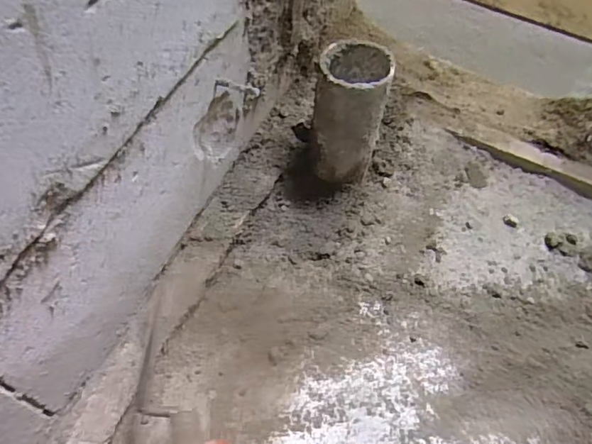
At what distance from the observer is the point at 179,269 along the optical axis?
576 millimetres

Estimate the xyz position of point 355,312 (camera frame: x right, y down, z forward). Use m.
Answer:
(0.075, 0.113, 0.612)

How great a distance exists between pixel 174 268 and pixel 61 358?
0.563 ft

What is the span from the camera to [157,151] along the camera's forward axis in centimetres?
43.4

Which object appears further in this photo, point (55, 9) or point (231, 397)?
point (231, 397)

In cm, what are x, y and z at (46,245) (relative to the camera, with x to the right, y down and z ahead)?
(-17.4, 1.6, 34.0)

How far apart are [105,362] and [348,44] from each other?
458mm

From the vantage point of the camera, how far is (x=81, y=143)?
328 mm

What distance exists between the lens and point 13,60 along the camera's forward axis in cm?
25.0

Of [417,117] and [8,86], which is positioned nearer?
[8,86]

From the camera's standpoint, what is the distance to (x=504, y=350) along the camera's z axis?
0.585m

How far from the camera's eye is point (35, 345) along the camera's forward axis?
38.2 centimetres

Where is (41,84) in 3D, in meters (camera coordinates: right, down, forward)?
(-0.143, -0.077, 0.275)

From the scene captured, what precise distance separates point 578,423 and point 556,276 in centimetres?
19.6

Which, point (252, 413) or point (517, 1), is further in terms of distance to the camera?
point (517, 1)

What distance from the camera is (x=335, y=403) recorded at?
55.2cm

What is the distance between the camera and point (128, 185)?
41.2cm

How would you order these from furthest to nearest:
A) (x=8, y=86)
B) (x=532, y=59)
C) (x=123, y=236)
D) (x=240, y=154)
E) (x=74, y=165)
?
(x=532, y=59) → (x=240, y=154) → (x=123, y=236) → (x=74, y=165) → (x=8, y=86)

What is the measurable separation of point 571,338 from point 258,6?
1.748ft

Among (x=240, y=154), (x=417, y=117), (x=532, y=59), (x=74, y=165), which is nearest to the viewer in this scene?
(x=74, y=165)

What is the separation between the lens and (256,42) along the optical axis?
21.02 inches

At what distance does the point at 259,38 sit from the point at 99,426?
43.7 centimetres

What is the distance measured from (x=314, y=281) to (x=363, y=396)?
0.152 meters
